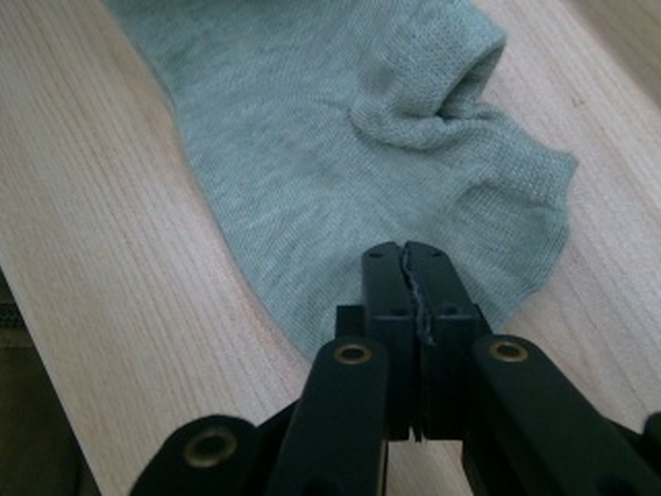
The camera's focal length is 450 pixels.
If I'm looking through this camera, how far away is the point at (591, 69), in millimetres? About 114 millimetres from the camera.
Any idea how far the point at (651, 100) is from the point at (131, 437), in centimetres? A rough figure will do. Best guess: 16 centimetres.
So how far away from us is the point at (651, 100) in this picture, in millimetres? It's about 110 millimetres away.
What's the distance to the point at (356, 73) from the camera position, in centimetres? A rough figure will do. Looks like 12 centimetres.
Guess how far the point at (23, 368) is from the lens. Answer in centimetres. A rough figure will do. I'd estimate 16 centimetres.
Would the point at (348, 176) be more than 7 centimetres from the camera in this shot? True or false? True
